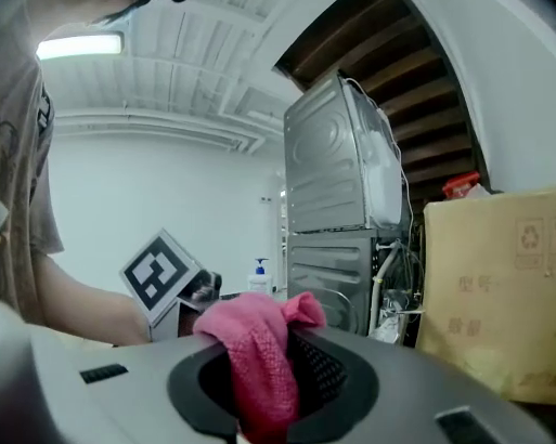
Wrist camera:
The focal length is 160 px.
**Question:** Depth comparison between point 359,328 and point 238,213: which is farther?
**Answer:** Point 238,213

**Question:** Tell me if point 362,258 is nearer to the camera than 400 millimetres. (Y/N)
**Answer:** N

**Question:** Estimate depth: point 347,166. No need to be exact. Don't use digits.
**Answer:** Six hundred thirty-six millimetres

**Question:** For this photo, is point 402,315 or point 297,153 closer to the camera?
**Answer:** Point 402,315

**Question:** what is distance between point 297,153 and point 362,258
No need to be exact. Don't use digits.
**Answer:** Six hundred fifty-three millimetres

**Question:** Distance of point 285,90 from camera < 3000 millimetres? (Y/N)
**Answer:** Y

